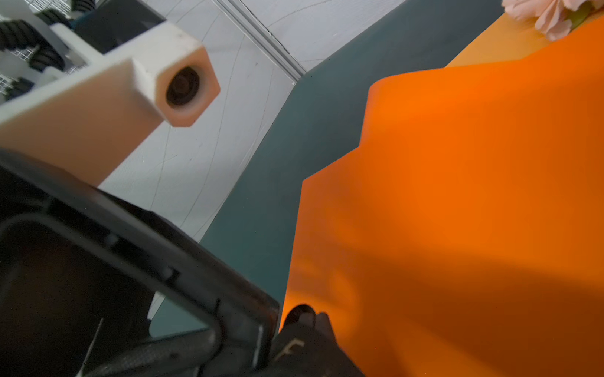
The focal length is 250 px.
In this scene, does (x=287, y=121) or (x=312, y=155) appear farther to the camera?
(x=287, y=121)

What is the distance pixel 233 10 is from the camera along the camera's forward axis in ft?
1.887

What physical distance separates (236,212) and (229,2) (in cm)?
45.5

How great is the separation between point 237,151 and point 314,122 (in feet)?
0.935

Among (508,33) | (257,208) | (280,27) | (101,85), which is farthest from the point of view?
(280,27)

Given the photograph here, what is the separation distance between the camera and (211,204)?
0.586m

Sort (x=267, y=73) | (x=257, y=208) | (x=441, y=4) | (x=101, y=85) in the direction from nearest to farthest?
(x=101, y=85), (x=441, y=4), (x=257, y=208), (x=267, y=73)

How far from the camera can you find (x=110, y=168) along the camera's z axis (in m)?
0.075

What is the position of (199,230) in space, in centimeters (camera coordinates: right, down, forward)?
(-23.3, 9.0, 57.4)

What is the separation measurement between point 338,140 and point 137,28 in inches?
9.19

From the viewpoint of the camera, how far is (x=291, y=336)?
0.242ft

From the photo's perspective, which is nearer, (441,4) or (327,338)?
(327,338)

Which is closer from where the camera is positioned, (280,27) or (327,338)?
(327,338)

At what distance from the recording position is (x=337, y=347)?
0.233 ft

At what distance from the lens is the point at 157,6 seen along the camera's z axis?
1.734ft

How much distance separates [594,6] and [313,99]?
36.4 cm

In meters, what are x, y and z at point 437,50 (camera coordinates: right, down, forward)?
(0.131, -0.126, 0.238)

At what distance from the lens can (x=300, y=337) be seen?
72 millimetres

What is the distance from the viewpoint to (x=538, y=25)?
0.143 m

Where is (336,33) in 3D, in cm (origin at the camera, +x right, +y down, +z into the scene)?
(7.0, -29.6, 50.4)

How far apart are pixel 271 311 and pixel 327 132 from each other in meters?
0.284

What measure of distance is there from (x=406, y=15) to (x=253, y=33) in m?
0.389

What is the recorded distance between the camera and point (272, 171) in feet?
1.379
